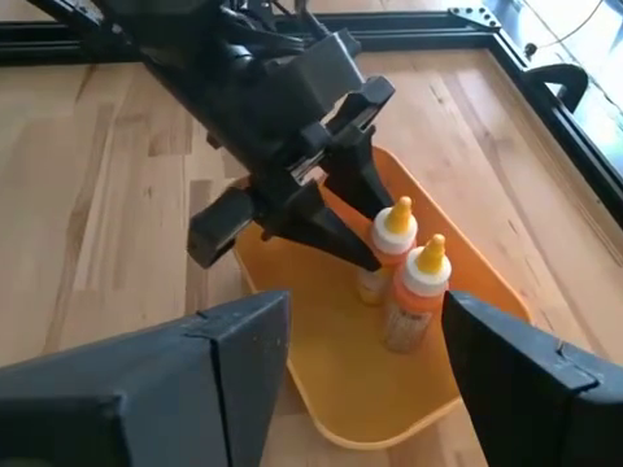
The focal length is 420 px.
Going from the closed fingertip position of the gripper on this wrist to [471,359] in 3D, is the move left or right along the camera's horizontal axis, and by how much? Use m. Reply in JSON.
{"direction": "right", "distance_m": 0.018}

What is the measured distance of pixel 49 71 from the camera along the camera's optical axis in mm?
519

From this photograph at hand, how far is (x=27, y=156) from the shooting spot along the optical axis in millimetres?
430

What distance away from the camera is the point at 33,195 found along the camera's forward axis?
39.9 cm

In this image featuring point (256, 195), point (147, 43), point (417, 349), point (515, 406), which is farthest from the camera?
point (417, 349)

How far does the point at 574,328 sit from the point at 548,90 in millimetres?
314

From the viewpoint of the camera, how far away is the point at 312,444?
0.27 meters

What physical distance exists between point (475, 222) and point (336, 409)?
21.8 centimetres

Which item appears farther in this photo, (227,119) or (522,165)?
(522,165)

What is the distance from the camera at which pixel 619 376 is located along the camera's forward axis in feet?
0.20

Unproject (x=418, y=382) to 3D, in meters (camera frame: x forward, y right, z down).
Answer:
(0.296, 0.077, 0.106)

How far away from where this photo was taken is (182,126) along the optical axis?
465 millimetres

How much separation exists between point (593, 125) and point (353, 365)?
1.382ft

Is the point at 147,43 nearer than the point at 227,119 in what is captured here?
Yes

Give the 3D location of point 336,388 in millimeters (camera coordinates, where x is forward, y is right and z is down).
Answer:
(293, 18, 108)

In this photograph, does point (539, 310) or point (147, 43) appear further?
point (539, 310)

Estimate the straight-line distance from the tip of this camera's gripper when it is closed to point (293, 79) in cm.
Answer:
15.0

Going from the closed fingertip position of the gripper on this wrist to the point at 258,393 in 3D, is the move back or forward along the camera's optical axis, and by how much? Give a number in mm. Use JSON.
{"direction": "back", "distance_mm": 31}

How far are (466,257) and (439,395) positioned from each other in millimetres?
99

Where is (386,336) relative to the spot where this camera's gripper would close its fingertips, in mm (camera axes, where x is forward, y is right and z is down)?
(195, 39, 56)

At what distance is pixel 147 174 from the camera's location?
0.42 meters

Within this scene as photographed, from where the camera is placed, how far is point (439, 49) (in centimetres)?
58.0

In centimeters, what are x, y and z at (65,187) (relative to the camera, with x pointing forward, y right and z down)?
(40.6, -23.1, -4.3)

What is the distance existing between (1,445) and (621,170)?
1.787 ft

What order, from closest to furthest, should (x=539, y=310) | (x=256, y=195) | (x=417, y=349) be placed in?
(x=256, y=195), (x=417, y=349), (x=539, y=310)

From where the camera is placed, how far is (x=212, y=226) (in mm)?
223

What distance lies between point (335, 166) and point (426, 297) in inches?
4.35
